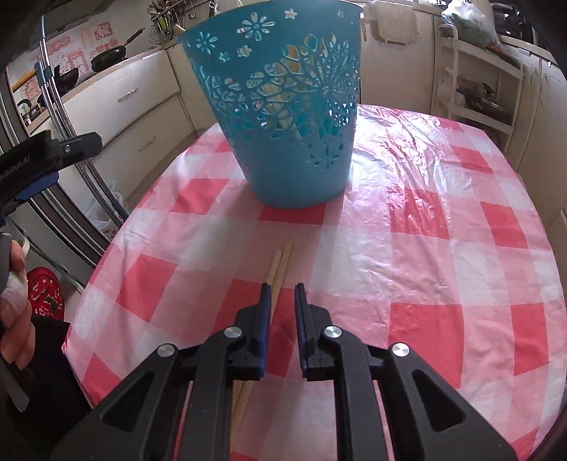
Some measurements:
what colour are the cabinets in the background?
The cabinets are white or off-white.

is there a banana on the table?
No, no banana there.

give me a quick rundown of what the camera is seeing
A black two-fingered gripper is reaching over a table in what looks like a kitchen, with two thin pale sticks between its fingers. A blue-teal container with flower-shaped cut-outs stands on a red and white checked cloth. Behind it are white cabinets and drawers, some dark pans and a white rack, and part of a hand shows at the left edge.

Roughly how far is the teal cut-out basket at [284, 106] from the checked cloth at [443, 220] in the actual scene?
6 inches.

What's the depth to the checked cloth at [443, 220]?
6 inches.

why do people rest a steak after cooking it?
Resting helps the meat hold on to its juices when you cut it.

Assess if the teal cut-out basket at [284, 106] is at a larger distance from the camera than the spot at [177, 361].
Yes.

